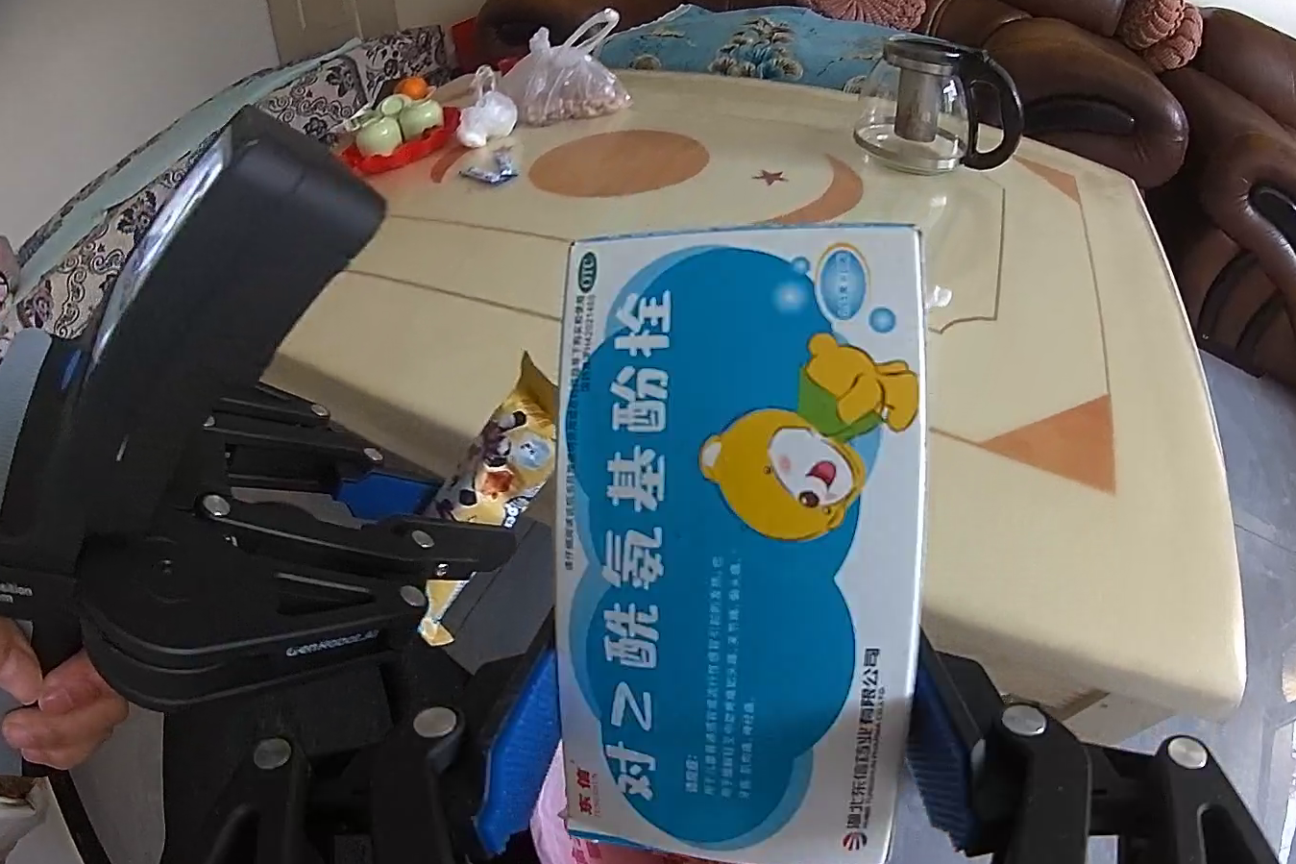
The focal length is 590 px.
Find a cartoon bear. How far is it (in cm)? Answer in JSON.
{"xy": [752, 474], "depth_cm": 8.7}
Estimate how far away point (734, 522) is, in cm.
8.7
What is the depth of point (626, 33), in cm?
123.2
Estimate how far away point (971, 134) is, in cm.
53.8
